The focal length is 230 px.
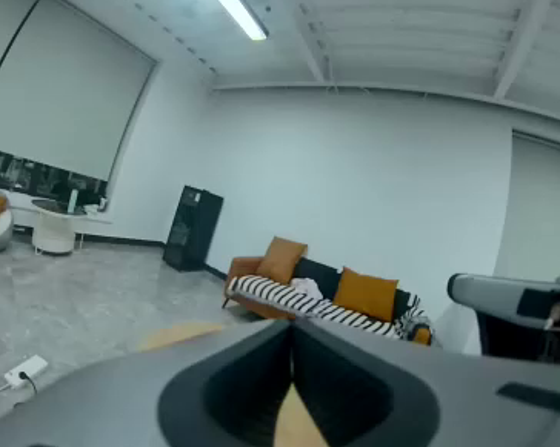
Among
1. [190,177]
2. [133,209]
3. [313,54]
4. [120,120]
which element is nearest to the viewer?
[313,54]

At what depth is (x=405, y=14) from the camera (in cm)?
132.3

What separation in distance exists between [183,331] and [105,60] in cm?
319.1

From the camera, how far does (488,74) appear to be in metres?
1.495

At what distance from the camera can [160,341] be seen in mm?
755

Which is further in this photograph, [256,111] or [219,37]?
[256,111]

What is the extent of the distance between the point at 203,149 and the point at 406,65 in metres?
2.919

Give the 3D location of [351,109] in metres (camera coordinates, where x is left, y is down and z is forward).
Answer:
(-0.819, -1.305, 2.399)

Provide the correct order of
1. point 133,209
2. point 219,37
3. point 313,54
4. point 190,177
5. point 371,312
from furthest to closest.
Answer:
point 190,177 > point 133,209 > point 219,37 > point 313,54 > point 371,312

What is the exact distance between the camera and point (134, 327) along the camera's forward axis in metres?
1.374

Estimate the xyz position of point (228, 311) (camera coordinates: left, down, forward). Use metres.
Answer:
(0.489, 0.836, 2.130)

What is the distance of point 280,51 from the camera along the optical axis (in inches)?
91.28

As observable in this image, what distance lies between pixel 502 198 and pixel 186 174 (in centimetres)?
400.7

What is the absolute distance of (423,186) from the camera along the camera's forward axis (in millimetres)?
1997

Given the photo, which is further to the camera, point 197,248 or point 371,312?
point 197,248

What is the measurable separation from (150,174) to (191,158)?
0.718 meters

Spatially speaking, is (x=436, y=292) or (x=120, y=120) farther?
(x=120, y=120)

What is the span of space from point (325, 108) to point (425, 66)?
1211 millimetres

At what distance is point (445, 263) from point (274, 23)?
9.518 feet

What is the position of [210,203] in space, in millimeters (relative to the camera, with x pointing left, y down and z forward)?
(882, -246, 2851)

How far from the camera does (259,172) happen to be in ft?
9.325

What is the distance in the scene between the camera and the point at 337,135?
244.1cm

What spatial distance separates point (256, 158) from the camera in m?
2.890
